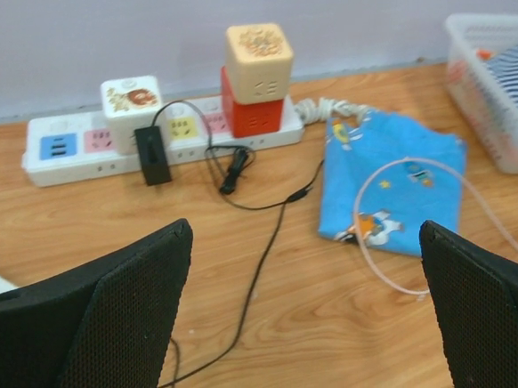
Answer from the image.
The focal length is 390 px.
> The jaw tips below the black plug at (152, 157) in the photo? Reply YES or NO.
YES.
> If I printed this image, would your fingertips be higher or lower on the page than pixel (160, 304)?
Higher.
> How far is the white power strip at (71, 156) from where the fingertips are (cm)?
35.0
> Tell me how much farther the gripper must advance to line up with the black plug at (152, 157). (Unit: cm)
16.3
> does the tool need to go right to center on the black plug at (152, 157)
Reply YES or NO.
NO.
